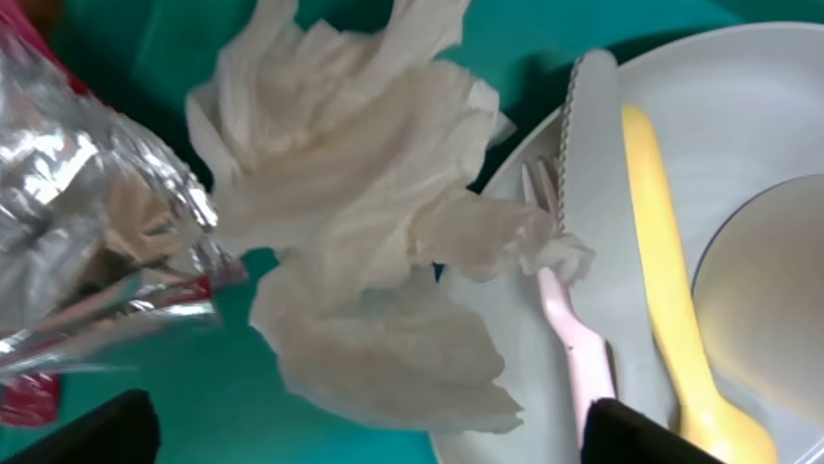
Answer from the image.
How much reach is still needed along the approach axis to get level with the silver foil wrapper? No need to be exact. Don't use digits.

four centimetres

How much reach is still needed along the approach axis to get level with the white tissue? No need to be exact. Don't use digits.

five centimetres

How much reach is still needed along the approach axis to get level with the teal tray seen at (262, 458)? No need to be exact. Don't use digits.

five centimetres

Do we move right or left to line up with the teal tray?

left

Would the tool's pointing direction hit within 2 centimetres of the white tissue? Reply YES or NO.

NO

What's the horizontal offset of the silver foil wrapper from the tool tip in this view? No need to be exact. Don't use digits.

left by eight centimetres

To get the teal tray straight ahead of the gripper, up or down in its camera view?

down

